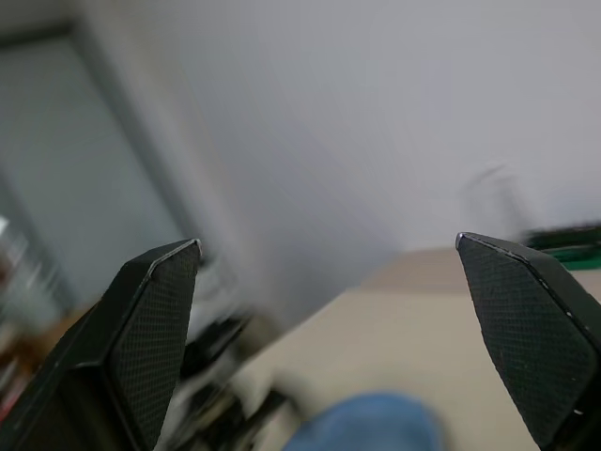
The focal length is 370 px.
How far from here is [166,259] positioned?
0.078m

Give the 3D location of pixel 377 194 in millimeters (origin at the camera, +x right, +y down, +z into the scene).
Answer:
(200, -79, 920)

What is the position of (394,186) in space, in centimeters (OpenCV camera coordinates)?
(23.1, -9.5, 87.1)

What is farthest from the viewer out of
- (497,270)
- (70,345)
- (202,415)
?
(202,415)

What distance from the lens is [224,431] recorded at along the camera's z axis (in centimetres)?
26.4

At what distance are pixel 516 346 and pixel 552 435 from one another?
0.053 ft

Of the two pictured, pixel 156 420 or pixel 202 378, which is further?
pixel 202 378

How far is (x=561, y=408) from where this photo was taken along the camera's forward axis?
0.064m

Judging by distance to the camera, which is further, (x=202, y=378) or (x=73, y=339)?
(x=202, y=378)

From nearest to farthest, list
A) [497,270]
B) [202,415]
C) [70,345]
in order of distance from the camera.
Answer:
[70,345] → [497,270] → [202,415]

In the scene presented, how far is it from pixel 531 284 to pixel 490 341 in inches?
0.95

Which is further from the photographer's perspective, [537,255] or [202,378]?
[202,378]

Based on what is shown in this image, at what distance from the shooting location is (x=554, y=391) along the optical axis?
6.5 cm

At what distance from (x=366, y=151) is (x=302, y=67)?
267 mm

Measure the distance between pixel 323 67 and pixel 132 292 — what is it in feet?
2.958

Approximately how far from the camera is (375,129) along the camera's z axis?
844 millimetres

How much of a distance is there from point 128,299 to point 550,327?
2.95 inches

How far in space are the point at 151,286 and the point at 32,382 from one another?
23 millimetres

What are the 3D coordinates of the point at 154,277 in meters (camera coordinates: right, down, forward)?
(-0.027, 0.010, 0.071)

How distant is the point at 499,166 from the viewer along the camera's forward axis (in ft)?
2.222

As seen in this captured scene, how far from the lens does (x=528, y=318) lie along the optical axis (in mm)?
72

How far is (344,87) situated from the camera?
85.7 cm

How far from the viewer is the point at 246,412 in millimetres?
273
